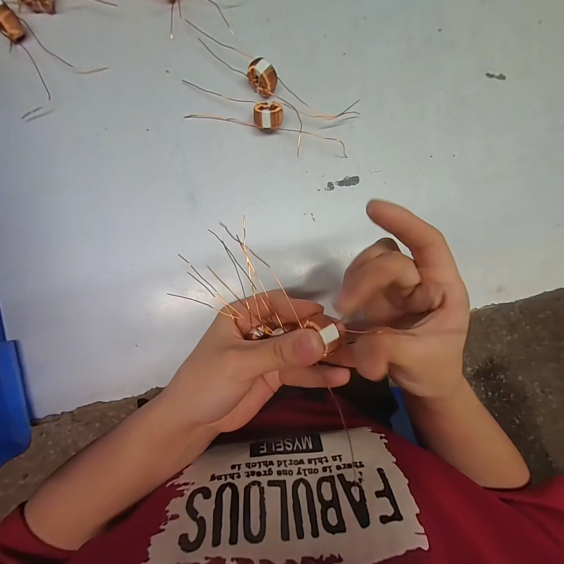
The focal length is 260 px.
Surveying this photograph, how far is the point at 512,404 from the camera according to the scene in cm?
107.7

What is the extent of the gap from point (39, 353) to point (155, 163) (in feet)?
0.621

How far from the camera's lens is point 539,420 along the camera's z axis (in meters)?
1.096

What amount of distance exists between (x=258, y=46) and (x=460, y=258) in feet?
0.895

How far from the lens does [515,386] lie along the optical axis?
3.512 feet

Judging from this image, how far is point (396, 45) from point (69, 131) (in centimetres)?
29.9

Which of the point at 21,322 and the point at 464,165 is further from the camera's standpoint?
the point at 464,165

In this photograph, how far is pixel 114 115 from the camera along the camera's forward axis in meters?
0.221

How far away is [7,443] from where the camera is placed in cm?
18.6

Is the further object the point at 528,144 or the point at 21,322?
the point at 528,144

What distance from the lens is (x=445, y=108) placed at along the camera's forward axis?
0.249 meters

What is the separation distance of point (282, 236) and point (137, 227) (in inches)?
4.94

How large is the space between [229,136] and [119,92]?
100 millimetres

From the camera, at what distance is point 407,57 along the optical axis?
242mm

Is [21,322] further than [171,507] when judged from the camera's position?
Yes

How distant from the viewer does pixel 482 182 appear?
25.8cm

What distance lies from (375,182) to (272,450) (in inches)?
9.81

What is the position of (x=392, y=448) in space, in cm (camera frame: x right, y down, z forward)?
(8.8, 13.3, 20.6)

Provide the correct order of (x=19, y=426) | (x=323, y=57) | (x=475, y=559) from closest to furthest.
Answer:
(x=475, y=559), (x=19, y=426), (x=323, y=57)

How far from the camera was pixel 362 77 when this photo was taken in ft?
0.792

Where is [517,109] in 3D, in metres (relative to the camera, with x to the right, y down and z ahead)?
(0.233, -0.170, 0.255)

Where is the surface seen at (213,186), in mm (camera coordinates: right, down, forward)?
(-60, -84, 227)

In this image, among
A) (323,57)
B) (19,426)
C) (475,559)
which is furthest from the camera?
(323,57)
